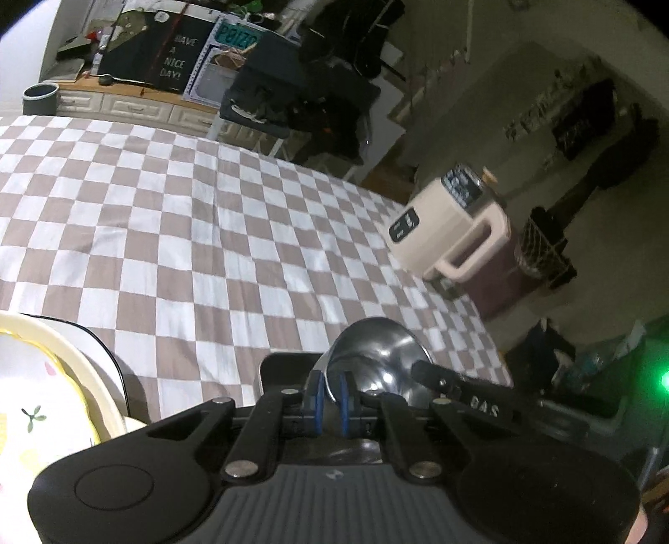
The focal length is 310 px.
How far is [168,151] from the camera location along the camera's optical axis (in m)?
0.379

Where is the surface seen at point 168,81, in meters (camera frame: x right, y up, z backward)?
(-0.965, 1.309, -1.286)

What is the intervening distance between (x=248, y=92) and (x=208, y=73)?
1.066ft

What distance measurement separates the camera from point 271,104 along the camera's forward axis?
1.389 meters

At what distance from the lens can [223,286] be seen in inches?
12.46

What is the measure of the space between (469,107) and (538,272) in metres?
1.666

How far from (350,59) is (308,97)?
14.15 inches

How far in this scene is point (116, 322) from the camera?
0.226m

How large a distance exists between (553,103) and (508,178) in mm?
826

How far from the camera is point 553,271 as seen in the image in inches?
60.49

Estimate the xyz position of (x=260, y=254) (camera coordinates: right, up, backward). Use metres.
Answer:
(-0.089, 0.062, -0.373)

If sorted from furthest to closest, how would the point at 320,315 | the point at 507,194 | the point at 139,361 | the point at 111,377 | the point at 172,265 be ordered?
1. the point at 507,194
2. the point at 320,315
3. the point at 172,265
4. the point at 139,361
5. the point at 111,377

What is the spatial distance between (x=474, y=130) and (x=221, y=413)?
2889 millimetres

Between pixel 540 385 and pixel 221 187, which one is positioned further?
pixel 540 385

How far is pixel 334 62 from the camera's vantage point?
4.691ft

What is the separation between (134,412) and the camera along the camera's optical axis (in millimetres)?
197

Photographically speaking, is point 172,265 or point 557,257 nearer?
point 172,265

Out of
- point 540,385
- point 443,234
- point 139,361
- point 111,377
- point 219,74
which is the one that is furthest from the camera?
point 540,385

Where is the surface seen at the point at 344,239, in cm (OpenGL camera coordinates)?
(1.8, 10.3, -49.0)

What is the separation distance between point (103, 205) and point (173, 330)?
0.180m

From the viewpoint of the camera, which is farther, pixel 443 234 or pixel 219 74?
pixel 219 74

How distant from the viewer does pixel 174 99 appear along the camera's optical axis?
1.368 metres

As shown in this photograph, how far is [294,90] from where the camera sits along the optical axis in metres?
1.480
